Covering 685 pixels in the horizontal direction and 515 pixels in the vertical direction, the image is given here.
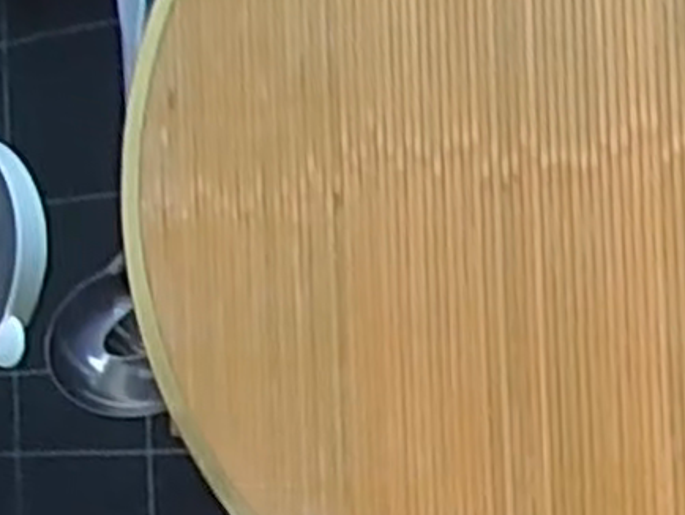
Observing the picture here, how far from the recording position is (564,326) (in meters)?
0.484

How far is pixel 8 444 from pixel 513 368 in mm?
436

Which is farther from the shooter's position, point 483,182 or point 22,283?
point 22,283

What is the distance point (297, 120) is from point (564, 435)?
0.179 m

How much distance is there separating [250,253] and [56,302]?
5.38 inches

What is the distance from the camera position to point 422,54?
505mm

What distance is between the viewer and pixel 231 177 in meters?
0.526

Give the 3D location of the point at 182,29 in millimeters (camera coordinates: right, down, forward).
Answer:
(-73, -104, 537)

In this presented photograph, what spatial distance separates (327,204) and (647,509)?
18.8 cm

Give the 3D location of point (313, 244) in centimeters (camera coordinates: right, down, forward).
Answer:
(-1.3, -0.6, 51.5)

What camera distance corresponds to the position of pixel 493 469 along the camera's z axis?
0.488 metres

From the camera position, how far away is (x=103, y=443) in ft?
2.470

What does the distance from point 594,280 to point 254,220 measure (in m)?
0.151

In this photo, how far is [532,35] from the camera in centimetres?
49.2

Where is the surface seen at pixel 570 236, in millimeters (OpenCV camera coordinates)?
(96, -9, 486)

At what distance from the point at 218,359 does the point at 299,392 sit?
40 mm

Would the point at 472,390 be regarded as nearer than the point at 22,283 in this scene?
Yes

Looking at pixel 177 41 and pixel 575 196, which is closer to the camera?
pixel 575 196

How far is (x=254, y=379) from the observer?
20.40 inches

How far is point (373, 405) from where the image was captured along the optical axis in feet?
1.652

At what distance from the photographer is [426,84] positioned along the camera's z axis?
0.504 metres
